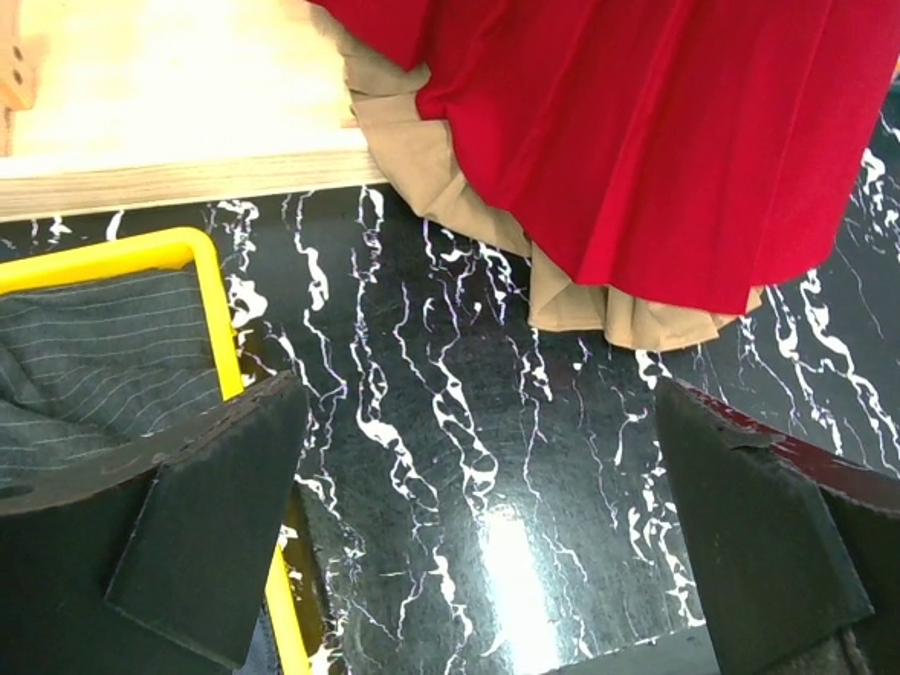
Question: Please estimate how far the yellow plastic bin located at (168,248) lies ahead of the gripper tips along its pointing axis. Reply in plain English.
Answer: Roughly 198 mm.

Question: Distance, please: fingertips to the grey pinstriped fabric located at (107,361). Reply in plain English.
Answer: The fingertips are 335 mm from the grey pinstriped fabric located at (107,361).

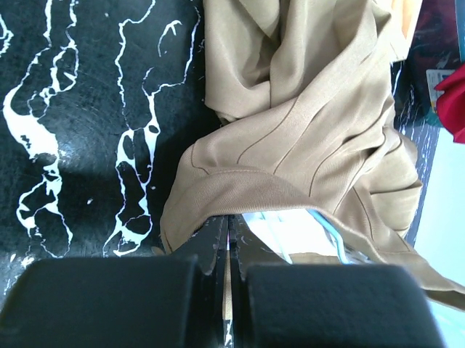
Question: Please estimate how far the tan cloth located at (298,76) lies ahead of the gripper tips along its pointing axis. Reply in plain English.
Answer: Roughly 104 mm.

